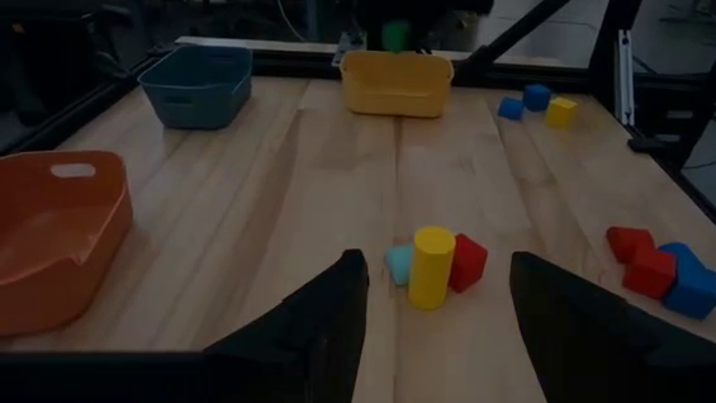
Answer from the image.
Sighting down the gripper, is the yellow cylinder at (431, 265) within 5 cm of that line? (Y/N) N
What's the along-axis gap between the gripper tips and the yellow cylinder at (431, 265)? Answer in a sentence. The forward offset of the yellow cylinder at (431, 265) from the gripper's fingertips along the approach axis is 0.155 m.
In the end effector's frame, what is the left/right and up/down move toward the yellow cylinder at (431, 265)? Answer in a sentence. Aligning the claw with the yellow cylinder at (431, 265) in the end effector's frame takes 0.005 m to the right and 0.082 m down.
